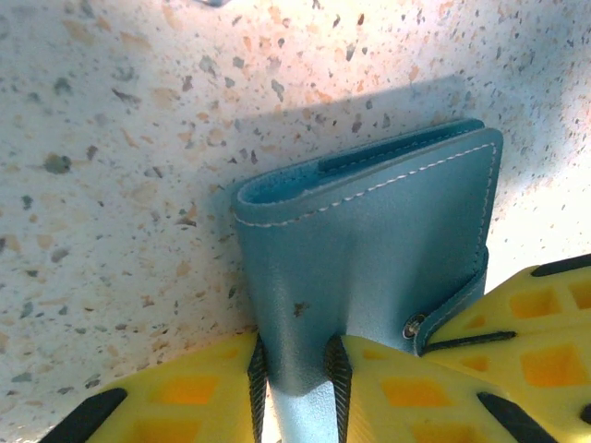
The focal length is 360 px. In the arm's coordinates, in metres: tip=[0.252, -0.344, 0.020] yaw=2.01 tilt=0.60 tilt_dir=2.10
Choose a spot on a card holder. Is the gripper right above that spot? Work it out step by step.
Card holder: pixel (364, 239)
Going straight down, the gripper lands at: (300, 352)
Offset right in the picture: about 0.012 m
Offset up in the picture: about 0.033 m
Picture right, in the arm's axes = (cos(yaw), sin(yaw)) = (cos(2.01), sin(2.01)) = (-0.425, 0.905)
Picture up, in the arm's axes = (-sin(yaw), cos(yaw)) = (-0.905, -0.425)
Move = offset right * picture right + offset up * picture up = 0.012 * (-0.425, 0.905) + 0.033 * (-0.905, -0.425) = (-0.035, -0.003) m
Target = tip + move = (0.252, -0.344) + (-0.035, -0.003) = (0.217, -0.347) m
Length of the move = sqrt((-0.035)^2 + (-0.003)^2) = 0.035 m
Lined up (within 0.02 m)? 0.035 >= 0.02, so no
